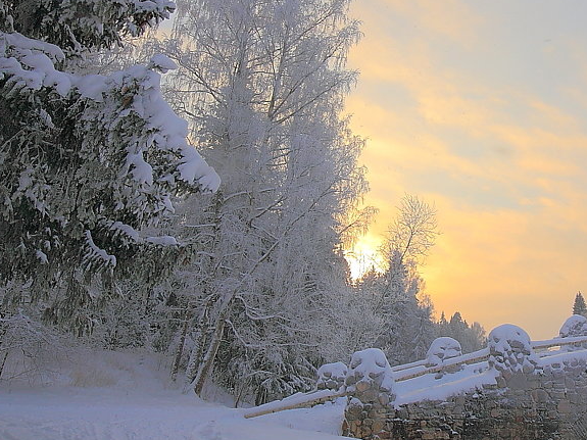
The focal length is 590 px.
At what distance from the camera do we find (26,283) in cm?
563

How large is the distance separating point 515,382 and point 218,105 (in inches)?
369

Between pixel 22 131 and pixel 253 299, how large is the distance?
11763 millimetres

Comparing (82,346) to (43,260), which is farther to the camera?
(82,346)

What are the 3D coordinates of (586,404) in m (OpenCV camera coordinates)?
(5.45, 3.48, 10.52)

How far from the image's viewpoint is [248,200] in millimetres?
15105

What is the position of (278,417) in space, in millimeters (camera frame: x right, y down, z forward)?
(-176, 3401, 10971)

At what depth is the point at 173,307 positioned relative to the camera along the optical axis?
1724 centimetres

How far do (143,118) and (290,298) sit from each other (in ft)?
36.8

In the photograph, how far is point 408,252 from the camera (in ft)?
80.6

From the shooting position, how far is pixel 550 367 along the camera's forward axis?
1052 centimetres

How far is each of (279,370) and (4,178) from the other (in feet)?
45.4

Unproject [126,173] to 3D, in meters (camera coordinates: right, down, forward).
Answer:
(-1.08, -0.33, 4.27)

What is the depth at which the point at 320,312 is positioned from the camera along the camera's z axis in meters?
15.5

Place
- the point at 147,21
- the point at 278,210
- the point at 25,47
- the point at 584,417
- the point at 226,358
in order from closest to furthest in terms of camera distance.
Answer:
1. the point at 25,47
2. the point at 147,21
3. the point at 584,417
4. the point at 278,210
5. the point at 226,358

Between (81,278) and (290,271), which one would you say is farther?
(290,271)

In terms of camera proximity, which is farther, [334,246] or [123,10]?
[334,246]

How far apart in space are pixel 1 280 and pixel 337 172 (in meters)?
9.80

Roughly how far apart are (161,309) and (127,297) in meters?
8.94

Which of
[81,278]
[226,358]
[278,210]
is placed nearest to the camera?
[81,278]

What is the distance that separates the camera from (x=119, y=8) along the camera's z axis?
489cm

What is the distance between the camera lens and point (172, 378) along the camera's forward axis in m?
18.0

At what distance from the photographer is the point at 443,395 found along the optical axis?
10000 mm
